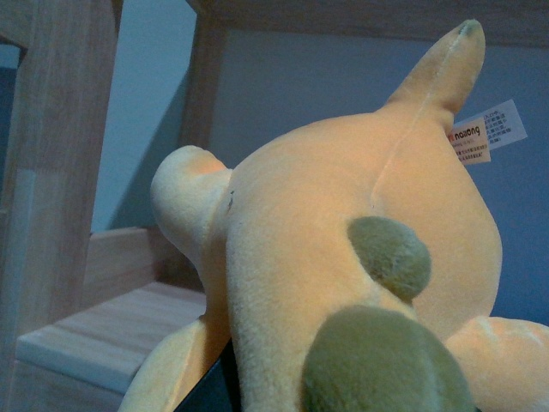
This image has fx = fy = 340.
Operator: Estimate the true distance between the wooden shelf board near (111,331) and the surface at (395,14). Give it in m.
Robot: 0.475
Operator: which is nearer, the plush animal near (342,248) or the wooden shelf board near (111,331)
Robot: plush animal
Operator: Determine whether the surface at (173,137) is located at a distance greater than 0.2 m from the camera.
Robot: yes
